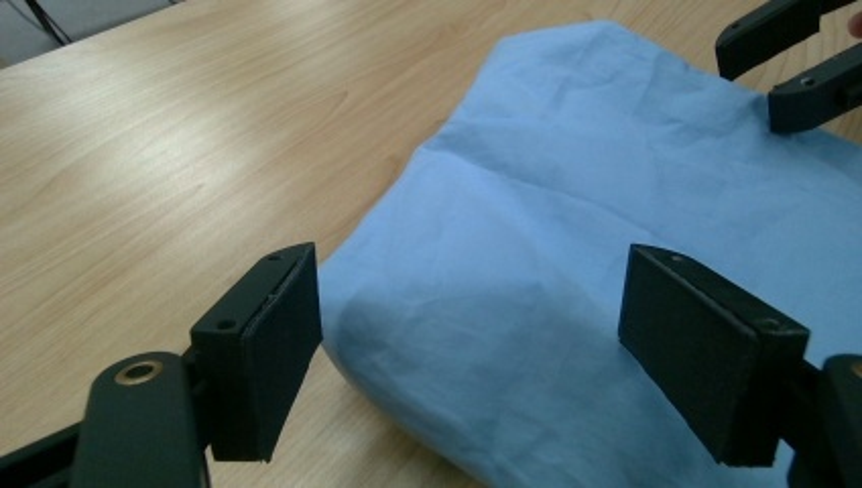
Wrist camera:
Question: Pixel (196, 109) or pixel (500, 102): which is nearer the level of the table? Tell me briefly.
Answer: It's pixel (196, 109).

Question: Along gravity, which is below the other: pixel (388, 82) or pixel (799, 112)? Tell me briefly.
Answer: Pixel (388, 82) is lower.

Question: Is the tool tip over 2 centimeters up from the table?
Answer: yep

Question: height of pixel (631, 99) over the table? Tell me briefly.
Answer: It's 5 centimeters up.

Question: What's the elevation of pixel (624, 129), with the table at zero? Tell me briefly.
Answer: Its height is 5 centimeters.

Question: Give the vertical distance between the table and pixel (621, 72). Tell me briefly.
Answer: It's 5 centimeters up.

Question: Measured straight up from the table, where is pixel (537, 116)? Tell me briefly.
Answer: Its height is 5 centimeters.

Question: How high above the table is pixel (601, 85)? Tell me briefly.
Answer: Its height is 5 centimeters.

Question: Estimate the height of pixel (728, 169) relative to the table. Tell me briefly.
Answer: Its height is 4 centimeters.

